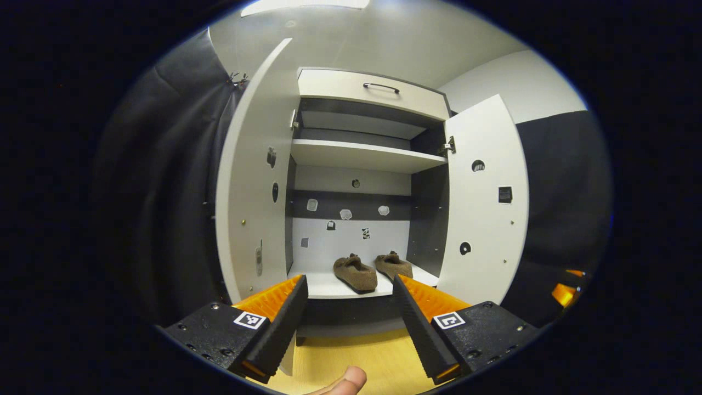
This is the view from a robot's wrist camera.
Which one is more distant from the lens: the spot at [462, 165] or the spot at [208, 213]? spot at [208, 213]
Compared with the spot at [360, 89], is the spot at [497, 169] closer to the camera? yes
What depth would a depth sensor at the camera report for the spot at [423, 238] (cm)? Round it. 61
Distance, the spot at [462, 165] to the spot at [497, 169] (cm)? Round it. 13
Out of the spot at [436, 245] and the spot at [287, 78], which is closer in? spot at [287, 78]
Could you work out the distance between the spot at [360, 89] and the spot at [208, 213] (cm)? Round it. 77
